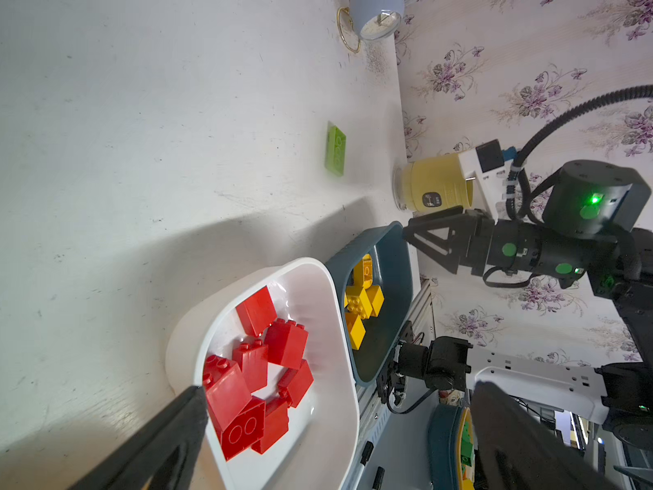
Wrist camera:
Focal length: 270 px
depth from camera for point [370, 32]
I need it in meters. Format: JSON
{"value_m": 0.474}

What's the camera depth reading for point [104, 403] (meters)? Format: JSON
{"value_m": 0.194}

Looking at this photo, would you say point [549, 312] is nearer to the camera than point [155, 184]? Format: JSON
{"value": false}

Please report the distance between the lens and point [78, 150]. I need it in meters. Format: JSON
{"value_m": 0.186}

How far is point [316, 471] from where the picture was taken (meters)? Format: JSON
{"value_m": 0.332}

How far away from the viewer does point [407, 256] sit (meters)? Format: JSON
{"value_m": 0.514}

